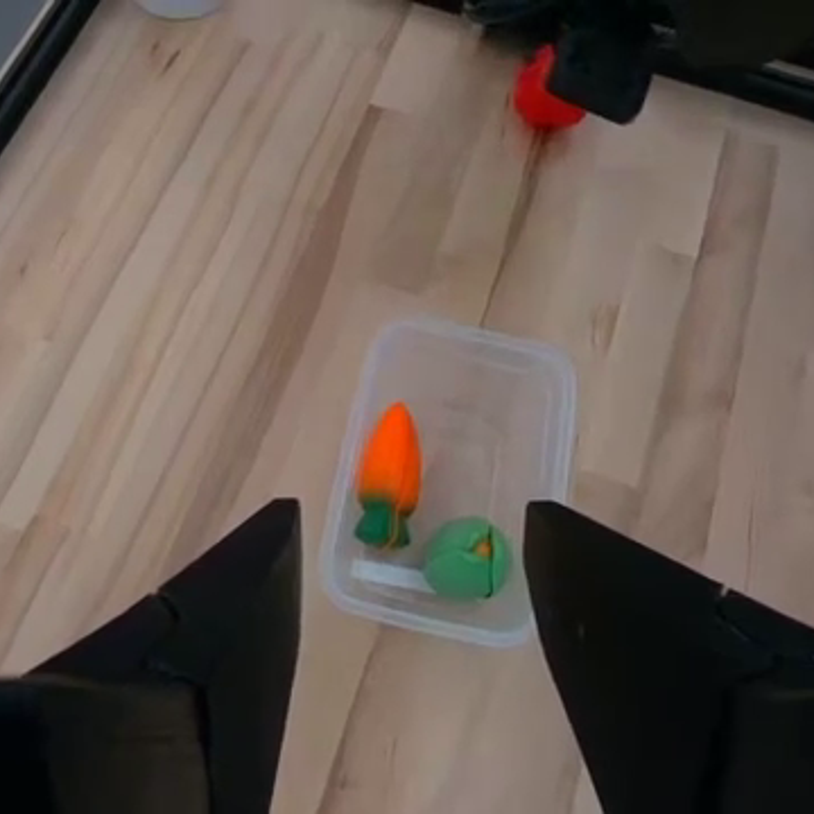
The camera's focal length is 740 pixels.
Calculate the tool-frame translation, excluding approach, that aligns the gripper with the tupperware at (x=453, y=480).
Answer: 0.056 meters right and 0.152 meters down
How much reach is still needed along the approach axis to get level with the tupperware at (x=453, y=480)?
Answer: 0.346 meters
